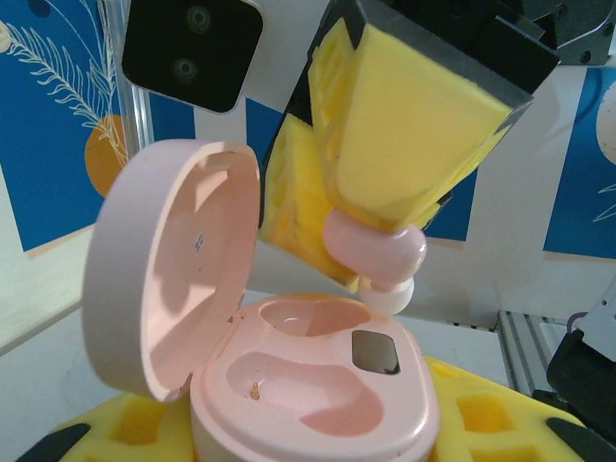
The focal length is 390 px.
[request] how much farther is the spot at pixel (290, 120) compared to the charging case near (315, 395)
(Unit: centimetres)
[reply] 6.5cm
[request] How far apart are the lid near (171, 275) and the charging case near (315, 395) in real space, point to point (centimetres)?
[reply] 3.1cm
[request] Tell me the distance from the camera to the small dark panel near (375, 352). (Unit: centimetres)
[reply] 7.2cm
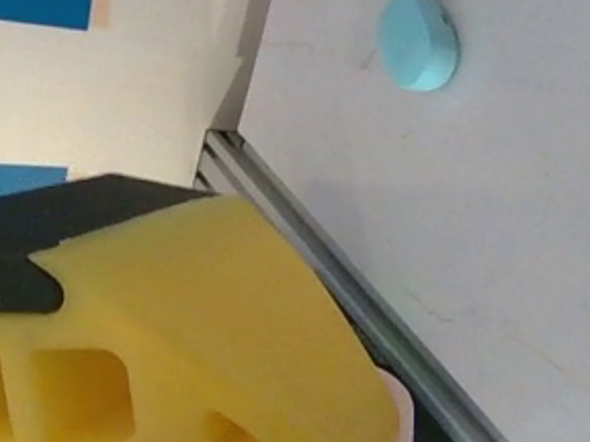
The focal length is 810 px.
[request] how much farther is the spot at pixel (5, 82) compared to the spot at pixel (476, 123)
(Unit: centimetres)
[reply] 20.3cm
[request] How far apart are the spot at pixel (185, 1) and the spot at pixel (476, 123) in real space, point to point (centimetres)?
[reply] 33.1cm
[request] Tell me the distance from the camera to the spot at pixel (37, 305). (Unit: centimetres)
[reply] 7.5cm
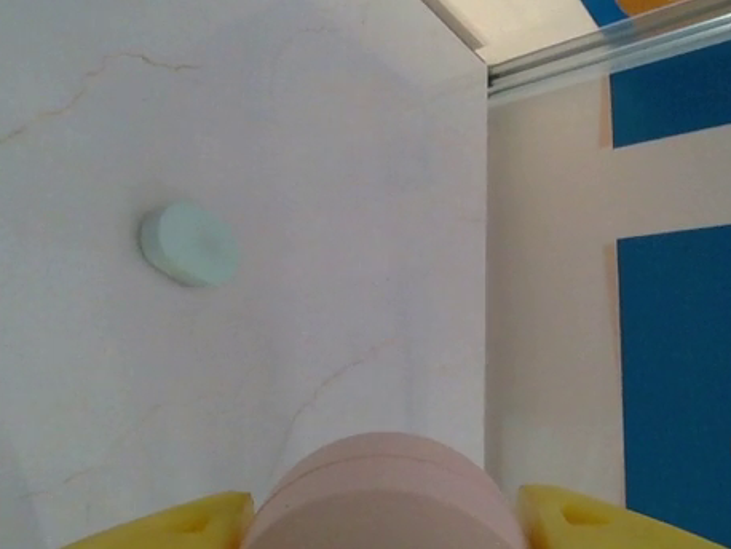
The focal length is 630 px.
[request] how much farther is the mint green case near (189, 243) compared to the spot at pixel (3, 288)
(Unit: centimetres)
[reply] 6.2cm
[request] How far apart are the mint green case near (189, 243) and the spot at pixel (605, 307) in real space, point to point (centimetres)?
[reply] 50.6cm
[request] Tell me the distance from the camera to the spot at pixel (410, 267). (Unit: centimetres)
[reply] 59.8cm
